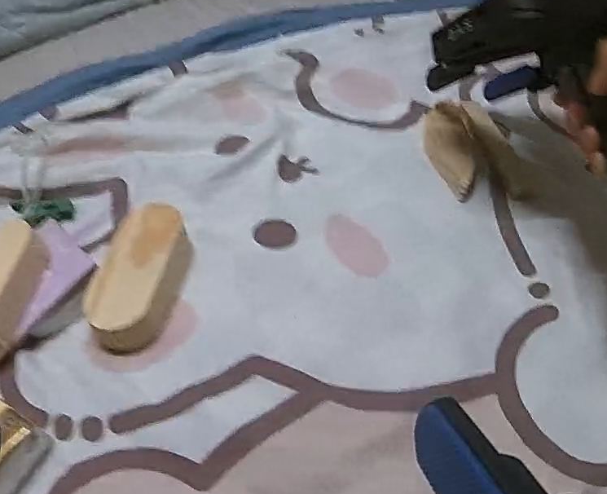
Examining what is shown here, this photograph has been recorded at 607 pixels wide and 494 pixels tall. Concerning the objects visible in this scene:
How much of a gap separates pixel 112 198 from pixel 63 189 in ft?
0.126

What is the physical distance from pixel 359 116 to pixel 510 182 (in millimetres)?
120

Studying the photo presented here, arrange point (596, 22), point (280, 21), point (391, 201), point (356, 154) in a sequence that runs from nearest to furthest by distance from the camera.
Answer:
point (596, 22) → point (391, 201) → point (356, 154) → point (280, 21)

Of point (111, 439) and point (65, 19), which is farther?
point (65, 19)

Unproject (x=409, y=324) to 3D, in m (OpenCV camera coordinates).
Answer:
(0.055, 0.039, 0.250)

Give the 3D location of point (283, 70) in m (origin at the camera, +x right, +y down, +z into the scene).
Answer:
(-0.012, -0.140, 0.383)

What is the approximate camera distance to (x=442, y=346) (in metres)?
0.242

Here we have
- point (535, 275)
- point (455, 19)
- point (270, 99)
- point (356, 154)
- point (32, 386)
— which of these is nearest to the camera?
point (32, 386)

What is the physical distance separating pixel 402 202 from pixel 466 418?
21.9 cm

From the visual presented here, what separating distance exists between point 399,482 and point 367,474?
1.5 centimetres

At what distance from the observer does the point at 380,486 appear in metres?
0.195

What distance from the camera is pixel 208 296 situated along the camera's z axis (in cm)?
26.5

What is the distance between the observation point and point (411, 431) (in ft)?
0.696

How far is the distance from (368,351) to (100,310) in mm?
135

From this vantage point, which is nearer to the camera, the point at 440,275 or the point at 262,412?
the point at 262,412

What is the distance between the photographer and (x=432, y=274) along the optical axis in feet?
0.895

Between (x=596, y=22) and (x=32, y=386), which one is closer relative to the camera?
(x=596, y=22)

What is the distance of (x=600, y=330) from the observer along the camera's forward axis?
0.245 meters

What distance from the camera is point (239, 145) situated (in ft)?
1.100

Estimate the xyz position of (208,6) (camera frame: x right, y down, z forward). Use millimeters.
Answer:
(-107, -303, 570)

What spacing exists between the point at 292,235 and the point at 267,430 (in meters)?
0.118

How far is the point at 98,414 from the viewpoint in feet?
0.708

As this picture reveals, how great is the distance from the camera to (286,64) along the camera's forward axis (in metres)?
0.386
